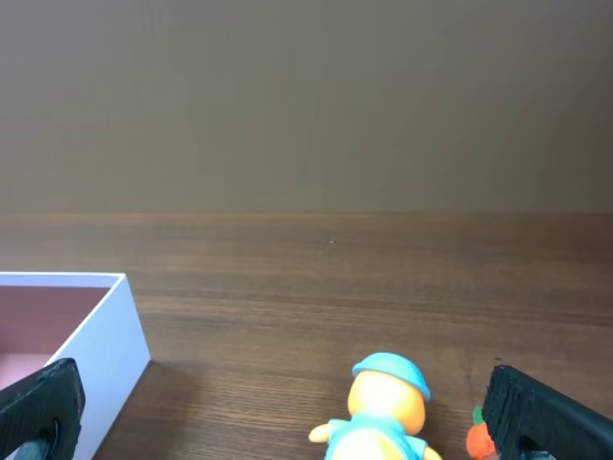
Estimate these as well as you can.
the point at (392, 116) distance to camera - 22.0 inches
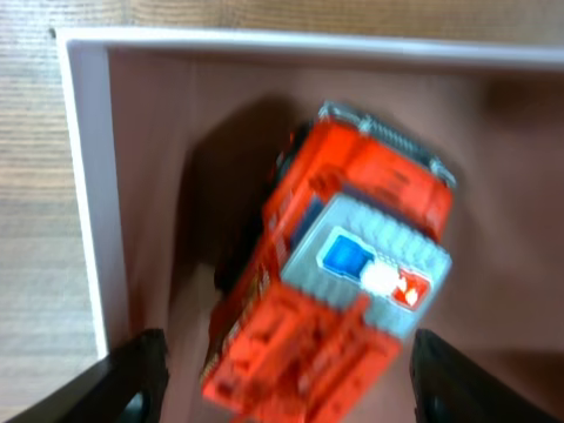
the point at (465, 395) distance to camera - 2.6 inches
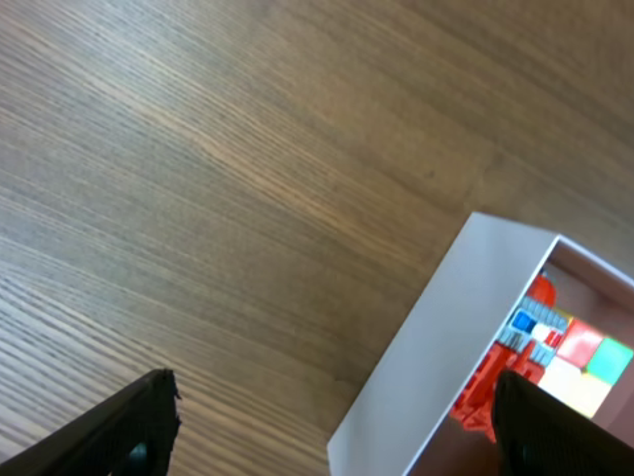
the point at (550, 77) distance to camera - 10.4 inches
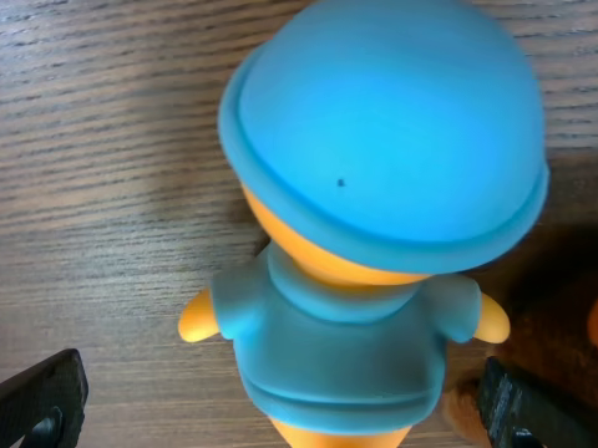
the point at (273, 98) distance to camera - 2.4 inches
